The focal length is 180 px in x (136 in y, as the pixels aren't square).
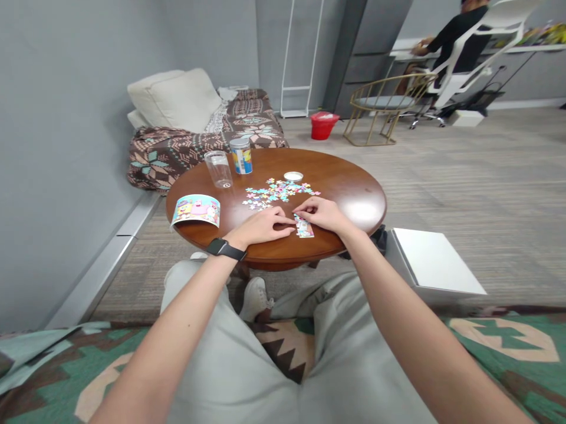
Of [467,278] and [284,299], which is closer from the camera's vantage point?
[284,299]

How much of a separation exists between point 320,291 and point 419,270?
0.552 m

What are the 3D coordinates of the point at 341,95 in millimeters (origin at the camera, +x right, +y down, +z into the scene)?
(783, -2146, 2697)

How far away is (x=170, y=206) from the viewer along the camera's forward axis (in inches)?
17.08

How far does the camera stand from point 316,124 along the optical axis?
210.3 centimetres

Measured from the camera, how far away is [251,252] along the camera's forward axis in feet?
1.154

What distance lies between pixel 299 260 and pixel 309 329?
265 millimetres

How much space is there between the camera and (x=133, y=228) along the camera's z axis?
0.994 meters

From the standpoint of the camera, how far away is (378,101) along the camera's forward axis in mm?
1766

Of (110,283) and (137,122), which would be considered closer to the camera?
(110,283)

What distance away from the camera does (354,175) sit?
57.7 centimetres

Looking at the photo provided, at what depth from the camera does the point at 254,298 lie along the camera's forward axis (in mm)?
694

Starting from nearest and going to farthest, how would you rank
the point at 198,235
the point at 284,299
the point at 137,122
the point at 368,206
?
the point at 198,235 < the point at 368,206 < the point at 284,299 < the point at 137,122

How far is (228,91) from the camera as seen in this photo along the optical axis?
7.462 ft

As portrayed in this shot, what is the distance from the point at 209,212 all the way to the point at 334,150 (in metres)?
1.942

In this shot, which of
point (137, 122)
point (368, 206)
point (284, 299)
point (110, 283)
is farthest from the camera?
point (137, 122)

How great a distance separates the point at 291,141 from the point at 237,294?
219.9 cm

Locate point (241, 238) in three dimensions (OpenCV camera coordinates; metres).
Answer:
(-0.077, 0.063, 0.326)

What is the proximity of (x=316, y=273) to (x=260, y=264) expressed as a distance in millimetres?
346

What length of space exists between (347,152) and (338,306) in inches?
76.63

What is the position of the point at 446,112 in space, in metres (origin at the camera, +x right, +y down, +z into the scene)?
(2.220, -1.837, 2.919)

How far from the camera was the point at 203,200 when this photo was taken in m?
0.403

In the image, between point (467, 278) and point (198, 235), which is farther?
point (467, 278)
